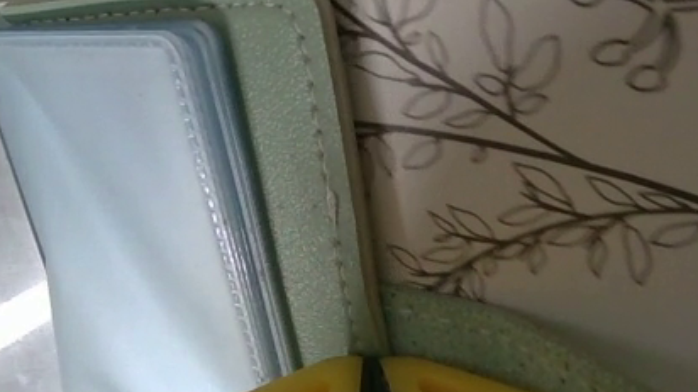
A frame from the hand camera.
If an object sitting exactly at the photo's centre swapped places with the card holder @ <121, 131>, which way would the card holder @ <121, 131> move, left or right?
right
If the card holder @ <121, 131> were pushed a little toward the left edge of the frame, would it get farther from the centre?
yes
